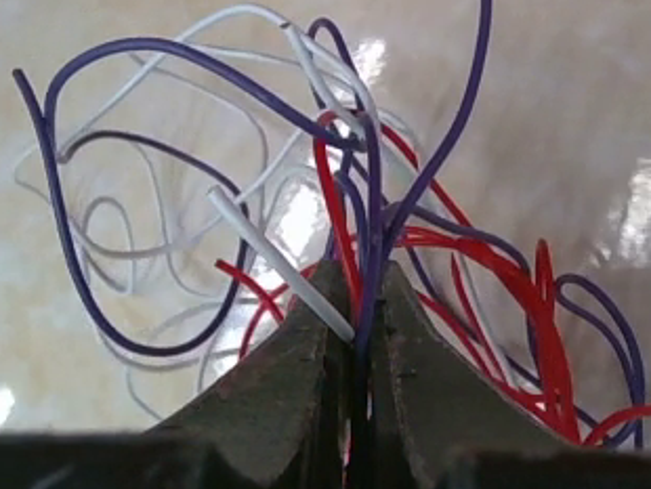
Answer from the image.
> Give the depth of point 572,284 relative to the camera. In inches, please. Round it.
About 8 inches
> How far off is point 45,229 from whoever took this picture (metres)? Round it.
About 0.28 metres
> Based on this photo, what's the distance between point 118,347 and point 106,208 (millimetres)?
About 43 millimetres
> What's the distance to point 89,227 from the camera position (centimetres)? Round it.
About 27 centimetres
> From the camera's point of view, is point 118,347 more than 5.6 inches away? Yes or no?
Yes
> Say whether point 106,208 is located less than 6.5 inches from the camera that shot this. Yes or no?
No
